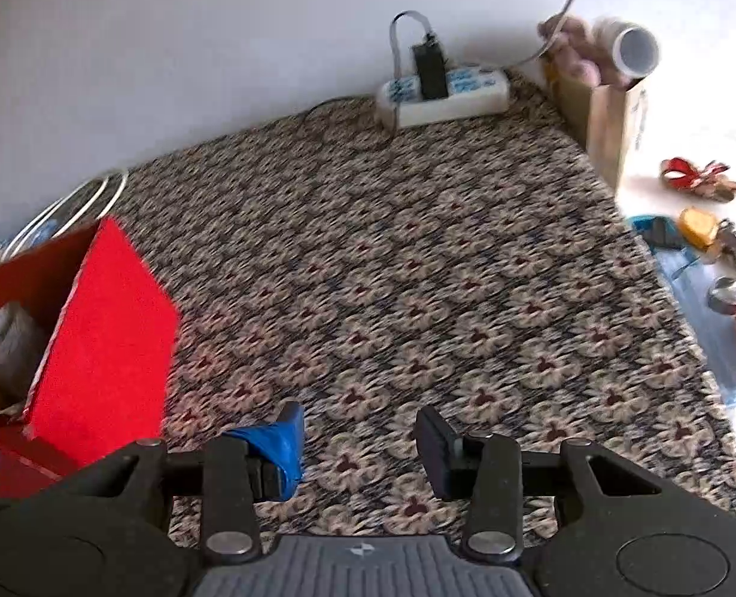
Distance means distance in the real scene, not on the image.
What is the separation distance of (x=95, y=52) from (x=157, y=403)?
575 mm

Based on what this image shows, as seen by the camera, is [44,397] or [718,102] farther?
[718,102]

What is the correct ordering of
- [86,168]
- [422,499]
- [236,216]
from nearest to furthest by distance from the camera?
[422,499] → [236,216] → [86,168]

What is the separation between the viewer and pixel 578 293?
1.032 feet

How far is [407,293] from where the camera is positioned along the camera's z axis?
354 mm

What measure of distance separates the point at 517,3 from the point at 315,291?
518mm

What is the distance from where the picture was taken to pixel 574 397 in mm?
262

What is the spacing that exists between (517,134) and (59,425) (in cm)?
51.1

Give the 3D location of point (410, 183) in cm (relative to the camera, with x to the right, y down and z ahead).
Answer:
(4.3, -11.9, 44.7)

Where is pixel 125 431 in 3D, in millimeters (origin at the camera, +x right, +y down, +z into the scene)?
(-169, 92, 268)

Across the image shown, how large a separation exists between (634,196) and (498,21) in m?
0.319

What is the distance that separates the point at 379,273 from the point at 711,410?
0.282 meters

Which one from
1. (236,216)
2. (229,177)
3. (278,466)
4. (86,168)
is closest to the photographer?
(278,466)

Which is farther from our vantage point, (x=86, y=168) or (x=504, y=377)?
(x=86, y=168)

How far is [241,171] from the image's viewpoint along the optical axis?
551 millimetres

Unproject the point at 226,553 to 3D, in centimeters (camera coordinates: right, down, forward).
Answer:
(-2.0, 3.6, 5.3)

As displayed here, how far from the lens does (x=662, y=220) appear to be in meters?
0.489

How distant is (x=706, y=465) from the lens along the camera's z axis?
204 mm

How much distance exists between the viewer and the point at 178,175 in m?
0.591

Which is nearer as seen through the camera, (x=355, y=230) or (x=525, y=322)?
(x=525, y=322)

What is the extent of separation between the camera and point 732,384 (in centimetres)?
33.0

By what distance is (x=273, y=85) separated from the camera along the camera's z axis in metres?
0.608

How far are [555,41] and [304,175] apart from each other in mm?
359
